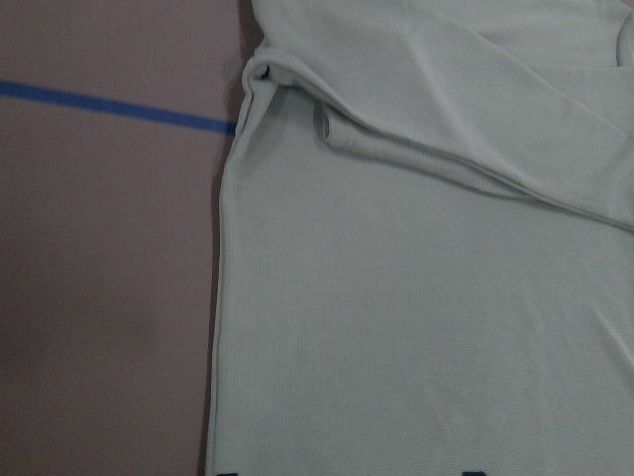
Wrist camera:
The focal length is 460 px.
Q1. Does the camera see point (597, 357) at a greater distance than point (195, 343)?
A1. yes

Q2. Give me the difference in range between point (305, 171) and point (106, 242), the first being farther.
A2. by 6.5 cm

Q3. Where along the depth axis is point (274, 338), counting from the camera?
A3. The depth is 28.8 cm.

Q4. What depth does the camera see point (322, 381) at?
A4. The depth is 29.3 cm.

Q5. Report the point-to-point distance between point (274, 338) and point (322, 381).
A5. About 4.1 cm.

Q6. what is distance of point (177, 383) to the camera
A6. Point (177, 383) sits about 25.9 cm away.

Q7. Not the pixel distance, the real one: how far is point (177, 383) from point (195, 343)?
A7. That's roughly 2.4 cm.

